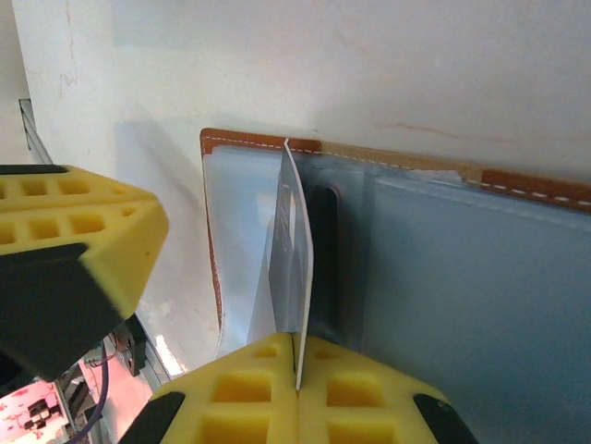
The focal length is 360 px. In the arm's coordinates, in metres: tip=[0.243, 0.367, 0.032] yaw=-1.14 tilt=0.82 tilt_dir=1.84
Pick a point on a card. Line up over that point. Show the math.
Card: pixel (294, 251)
Spot straight below the gripper: (341, 325)
Error right in the picture ≈ -0.006 m
Error up in the picture ≈ 0.025 m
Picture right, in the arm's axes = (cos(yaw), sin(yaw)) = (cos(-1.14), sin(-1.14)) = (0.418, -0.909)
Picture up, in the arm's axes = (-sin(yaw), cos(yaw)) = (0.909, 0.418)
Move = error right × picture right + error up × picture up = -0.006 × (0.418, -0.909) + 0.025 × (0.909, 0.418) = (0.020, 0.016) m
Goal = tip + move = (0.243, 0.367) + (0.020, 0.016) = (0.263, 0.383) m
Length of the move = √(0.020² + 0.016²) = 0.026 m
Lined up before moving (within 0.02 m)? 0.026 ≥ 0.02, so no
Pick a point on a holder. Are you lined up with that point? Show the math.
Holder: pixel (259, 140)
Spot straight below the gripper: (341, 325)
Error right in the picture ≈ -0.041 m
Error up in the picture ≈ 0.048 m
Picture right, in the arm's axes = (cos(yaw), sin(yaw)) = (cos(-1.14), sin(-1.14)) = (0.418, -0.909)
Picture up, in the arm's axes = (-sin(yaw), cos(yaw)) = (0.909, 0.418)
Move = error right × picture right + error up × picture up = -0.041 × (0.418, -0.909) + 0.048 × (0.909, 0.418) = (0.026, 0.057) m
Goal = tip + move = (0.243, 0.367) + (0.026, 0.057) = (0.269, 0.424) m
Length of the move = √(0.026² + 0.057²) = 0.063 m
Lined up (within 0.02 m)? 0.063 ≥ 0.02, so no
